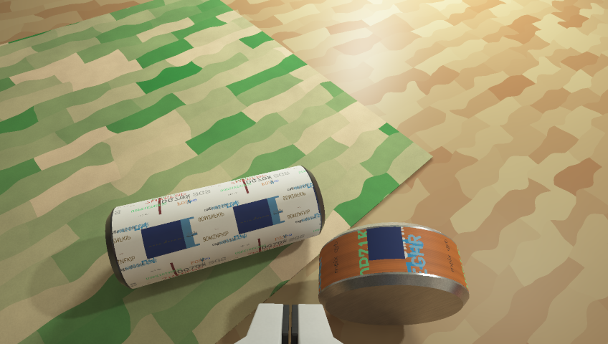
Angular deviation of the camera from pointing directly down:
38°
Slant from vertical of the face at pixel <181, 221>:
76°
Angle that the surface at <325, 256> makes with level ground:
73°
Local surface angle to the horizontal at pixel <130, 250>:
35°
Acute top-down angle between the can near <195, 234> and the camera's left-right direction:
20°
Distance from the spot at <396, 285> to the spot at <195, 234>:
11.9 centimeters
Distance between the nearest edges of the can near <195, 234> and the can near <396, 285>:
1.8 centimeters
